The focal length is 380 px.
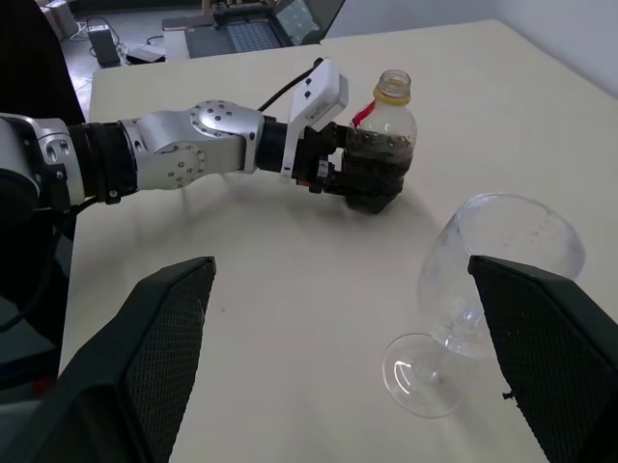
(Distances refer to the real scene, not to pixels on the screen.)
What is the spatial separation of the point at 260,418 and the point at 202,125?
24.1cm

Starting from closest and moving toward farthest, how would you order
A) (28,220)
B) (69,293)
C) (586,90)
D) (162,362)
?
(162,362) → (28,220) → (69,293) → (586,90)

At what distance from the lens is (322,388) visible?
11.49 inches

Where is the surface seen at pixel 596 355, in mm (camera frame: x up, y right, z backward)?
(-20, 46, -61)

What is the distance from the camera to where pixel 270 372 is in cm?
29.9

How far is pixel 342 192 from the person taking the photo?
38.3cm

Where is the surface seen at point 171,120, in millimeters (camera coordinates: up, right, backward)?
(94, -117, -321)

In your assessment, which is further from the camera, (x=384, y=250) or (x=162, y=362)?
(x=384, y=250)

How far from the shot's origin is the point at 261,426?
27.2cm

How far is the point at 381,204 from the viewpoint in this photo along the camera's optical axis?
1.283 ft

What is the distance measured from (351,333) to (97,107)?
18.66 inches

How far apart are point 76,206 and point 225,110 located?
15.0 centimetres

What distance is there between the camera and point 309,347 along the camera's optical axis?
12.33 inches

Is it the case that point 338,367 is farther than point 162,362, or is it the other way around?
point 338,367

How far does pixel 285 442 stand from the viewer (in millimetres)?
266

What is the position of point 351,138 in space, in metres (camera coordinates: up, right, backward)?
(0.085, 0.039, -0.353)

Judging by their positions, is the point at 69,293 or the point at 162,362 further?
the point at 69,293

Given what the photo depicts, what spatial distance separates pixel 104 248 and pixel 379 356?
0.280 meters

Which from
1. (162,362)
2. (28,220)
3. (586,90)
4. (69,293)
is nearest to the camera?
(162,362)

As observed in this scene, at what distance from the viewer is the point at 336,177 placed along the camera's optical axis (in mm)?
368

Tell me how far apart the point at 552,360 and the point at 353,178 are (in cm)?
30.6

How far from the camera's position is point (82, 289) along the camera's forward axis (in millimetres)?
345

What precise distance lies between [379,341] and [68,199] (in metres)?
0.273
